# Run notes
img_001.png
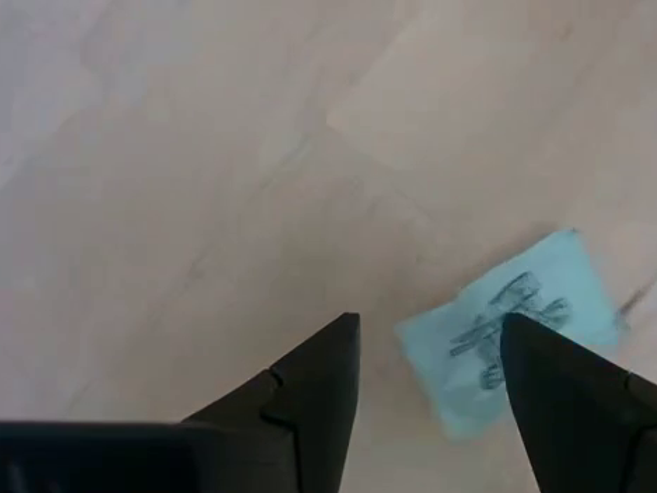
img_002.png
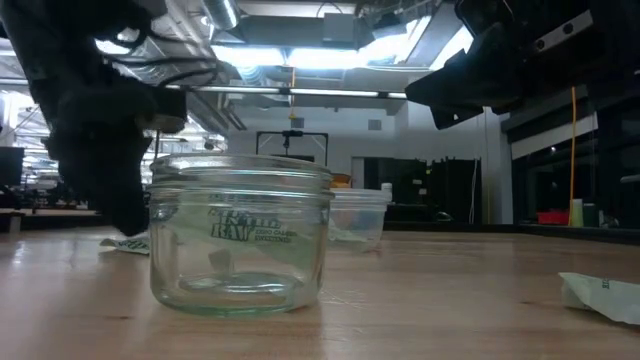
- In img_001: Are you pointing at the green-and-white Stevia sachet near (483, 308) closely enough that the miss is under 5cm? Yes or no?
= Yes
